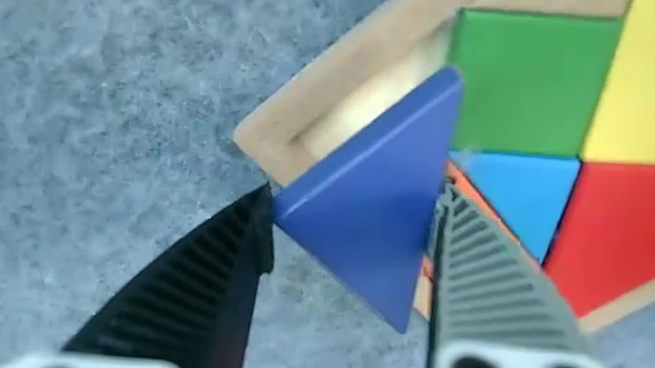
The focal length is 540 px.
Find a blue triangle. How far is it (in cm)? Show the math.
Position in the image: (528, 188)
Opposite edges: (467, 175), (563, 212)
Size in pixels = √((563 − 467)² + (212 − 175)²) = 103 px
Real size ≈ 2.8 cm
Depth = focal length × real size / size in pixels = 540 × 2.8 / 103 = 14.7 cm
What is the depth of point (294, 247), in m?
0.162
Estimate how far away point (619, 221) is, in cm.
14.4
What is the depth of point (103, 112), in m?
0.142
